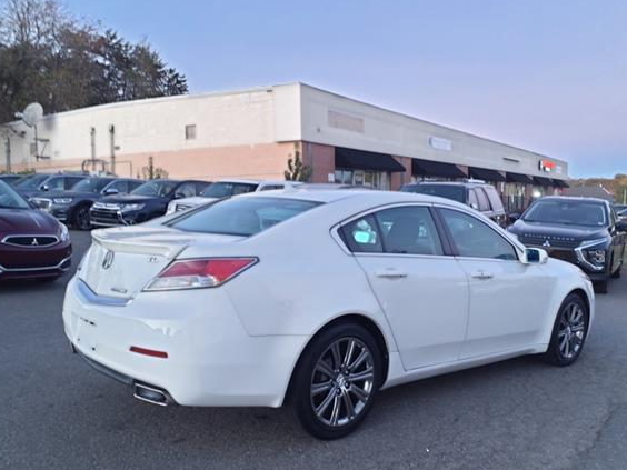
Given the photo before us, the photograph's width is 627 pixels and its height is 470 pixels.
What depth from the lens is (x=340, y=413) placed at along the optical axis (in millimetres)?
3567

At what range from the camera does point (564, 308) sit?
5.14 metres

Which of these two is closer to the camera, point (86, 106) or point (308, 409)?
point (308, 409)

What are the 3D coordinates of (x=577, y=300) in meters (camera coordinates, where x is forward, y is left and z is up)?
(5.32, -2.57, -0.64)

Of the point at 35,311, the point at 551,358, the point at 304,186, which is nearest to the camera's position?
the point at 551,358

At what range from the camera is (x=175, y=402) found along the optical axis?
3.11m

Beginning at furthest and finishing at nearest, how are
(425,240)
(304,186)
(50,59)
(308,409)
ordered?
(50,59) → (304,186) → (425,240) → (308,409)

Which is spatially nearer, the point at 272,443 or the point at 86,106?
the point at 272,443

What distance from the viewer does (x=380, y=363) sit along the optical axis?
374 centimetres

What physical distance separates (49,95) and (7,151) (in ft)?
18.7

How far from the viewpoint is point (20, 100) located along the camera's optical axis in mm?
44374

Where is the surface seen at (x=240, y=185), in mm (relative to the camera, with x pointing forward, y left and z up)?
(14335, 1868, 1285)

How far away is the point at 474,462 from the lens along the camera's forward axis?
329 cm

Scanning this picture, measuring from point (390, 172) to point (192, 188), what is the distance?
21.7m

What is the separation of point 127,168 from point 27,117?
7156 mm

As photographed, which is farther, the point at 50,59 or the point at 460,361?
the point at 50,59

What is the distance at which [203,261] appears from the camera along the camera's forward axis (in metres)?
3.16

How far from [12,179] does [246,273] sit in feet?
79.5

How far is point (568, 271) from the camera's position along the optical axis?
5267mm

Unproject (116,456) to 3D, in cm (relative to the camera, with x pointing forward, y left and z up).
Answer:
(333, 118, -132)

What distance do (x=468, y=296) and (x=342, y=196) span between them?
1.24 m

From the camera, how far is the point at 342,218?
3749 mm

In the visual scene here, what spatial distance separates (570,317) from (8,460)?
4.73 m
